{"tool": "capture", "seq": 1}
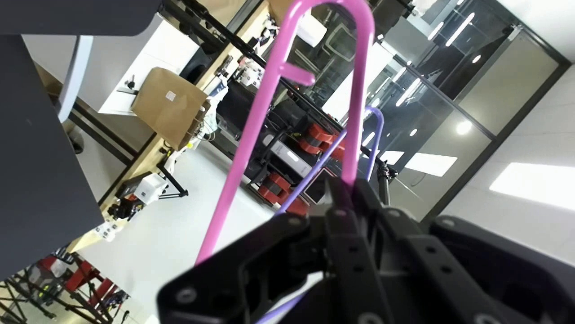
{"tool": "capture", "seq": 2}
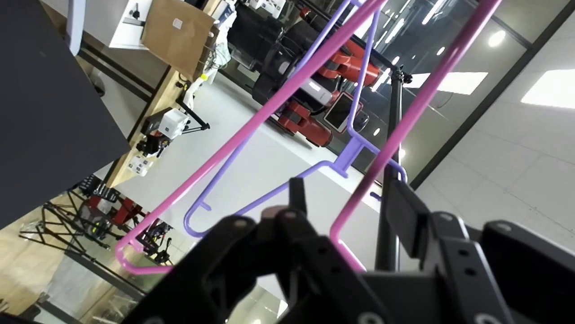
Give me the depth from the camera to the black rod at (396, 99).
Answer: ~0.7 metres
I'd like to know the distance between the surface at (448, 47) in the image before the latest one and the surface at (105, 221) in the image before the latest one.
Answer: ~3.7 metres
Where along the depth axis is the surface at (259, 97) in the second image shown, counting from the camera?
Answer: ~2.6 metres
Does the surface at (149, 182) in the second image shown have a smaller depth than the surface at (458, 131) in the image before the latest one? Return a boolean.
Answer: true
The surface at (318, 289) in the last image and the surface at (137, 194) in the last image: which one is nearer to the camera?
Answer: the surface at (318, 289) in the last image
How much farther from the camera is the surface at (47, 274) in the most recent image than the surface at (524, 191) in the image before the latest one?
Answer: 1.4 metres
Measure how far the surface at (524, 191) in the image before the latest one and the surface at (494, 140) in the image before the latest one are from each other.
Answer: ~1.0 metres
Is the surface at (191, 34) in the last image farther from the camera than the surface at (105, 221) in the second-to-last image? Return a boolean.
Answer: false
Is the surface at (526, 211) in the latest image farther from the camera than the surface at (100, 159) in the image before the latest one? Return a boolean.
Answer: false
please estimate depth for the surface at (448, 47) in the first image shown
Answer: ~3.6 metres
